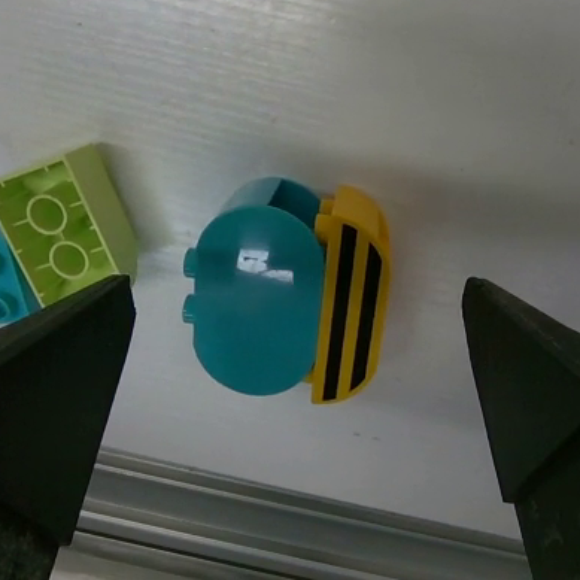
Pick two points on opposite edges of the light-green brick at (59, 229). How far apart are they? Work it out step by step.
Physical span ≈ 3.6 cm
Edges: (11, 248), (121, 206)
Apparent span = √((121 - 11)² + (248 - 206)²) = 118 px
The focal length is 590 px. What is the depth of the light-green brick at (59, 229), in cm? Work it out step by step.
Depth = focal length · physical span / apparent span = 590 · 3.6 / 118 = 18.0 cm
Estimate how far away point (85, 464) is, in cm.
12.1
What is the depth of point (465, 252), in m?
0.194
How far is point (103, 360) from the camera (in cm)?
13.0
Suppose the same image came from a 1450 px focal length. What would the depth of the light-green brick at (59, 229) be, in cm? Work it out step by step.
Depth = focal length · physical span / apparent span = 1450 · 3.6 / 118 = 44.2 cm
